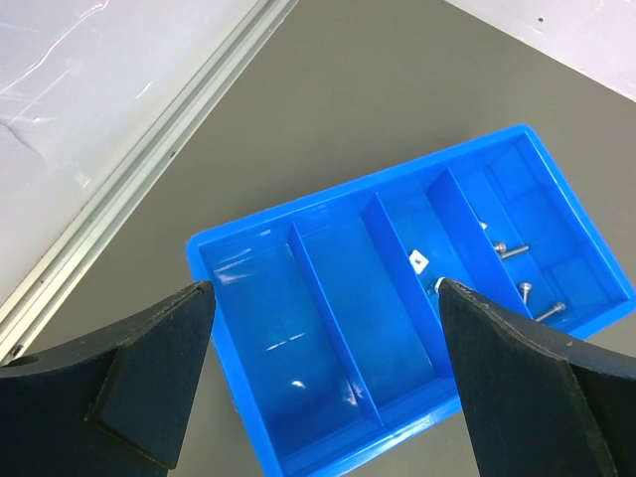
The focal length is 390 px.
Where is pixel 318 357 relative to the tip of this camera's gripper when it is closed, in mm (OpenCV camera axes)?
(-5, 91, 213)

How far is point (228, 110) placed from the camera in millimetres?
437

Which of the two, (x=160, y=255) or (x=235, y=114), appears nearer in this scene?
(x=160, y=255)

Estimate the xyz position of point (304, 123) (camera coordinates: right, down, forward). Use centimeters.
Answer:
(-2.1, -13.3, 44.6)

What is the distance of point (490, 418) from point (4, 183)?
39.6 cm

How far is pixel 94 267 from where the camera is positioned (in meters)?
0.362

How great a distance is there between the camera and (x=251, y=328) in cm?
36.1

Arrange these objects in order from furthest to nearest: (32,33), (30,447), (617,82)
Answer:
(617,82)
(32,33)
(30,447)

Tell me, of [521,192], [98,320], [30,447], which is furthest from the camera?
[521,192]

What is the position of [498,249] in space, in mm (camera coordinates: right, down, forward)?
(189, 12, 416)

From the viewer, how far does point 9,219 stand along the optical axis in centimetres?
34.7

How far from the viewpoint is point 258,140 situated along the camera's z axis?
43.0cm

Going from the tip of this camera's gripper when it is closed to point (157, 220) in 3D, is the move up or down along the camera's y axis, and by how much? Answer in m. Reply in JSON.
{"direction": "up", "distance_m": 0.038}

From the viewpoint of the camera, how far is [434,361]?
14.43 inches

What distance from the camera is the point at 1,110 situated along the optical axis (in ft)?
0.957

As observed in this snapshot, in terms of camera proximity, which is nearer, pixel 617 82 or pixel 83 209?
pixel 83 209

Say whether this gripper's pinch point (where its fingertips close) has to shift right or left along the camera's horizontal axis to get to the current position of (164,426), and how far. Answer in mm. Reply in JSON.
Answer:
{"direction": "left", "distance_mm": 44}

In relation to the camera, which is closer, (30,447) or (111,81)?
(30,447)

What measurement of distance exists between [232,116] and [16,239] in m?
0.245

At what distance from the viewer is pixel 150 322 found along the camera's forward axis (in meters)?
0.100

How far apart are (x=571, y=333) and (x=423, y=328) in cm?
12.2

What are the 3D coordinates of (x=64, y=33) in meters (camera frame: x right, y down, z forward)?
(-0.206, -0.164, 0.305)

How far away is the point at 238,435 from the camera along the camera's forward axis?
0.335 metres

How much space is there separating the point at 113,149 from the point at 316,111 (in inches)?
9.11

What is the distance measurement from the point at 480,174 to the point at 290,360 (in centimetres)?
29.8

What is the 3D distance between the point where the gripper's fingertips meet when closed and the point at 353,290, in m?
0.241

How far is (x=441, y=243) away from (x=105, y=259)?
1.108 ft
